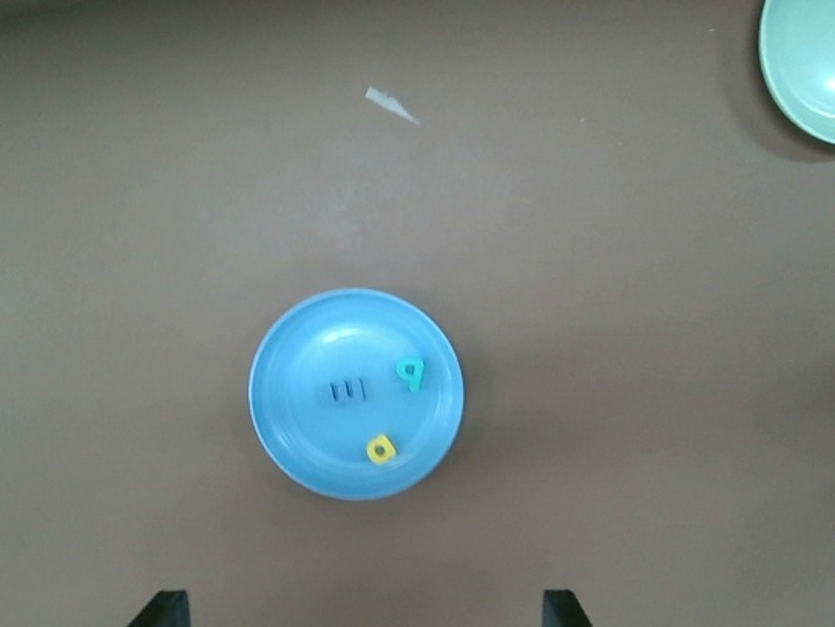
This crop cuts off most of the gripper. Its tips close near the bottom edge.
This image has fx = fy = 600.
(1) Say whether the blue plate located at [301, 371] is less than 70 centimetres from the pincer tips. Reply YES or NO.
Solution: YES.
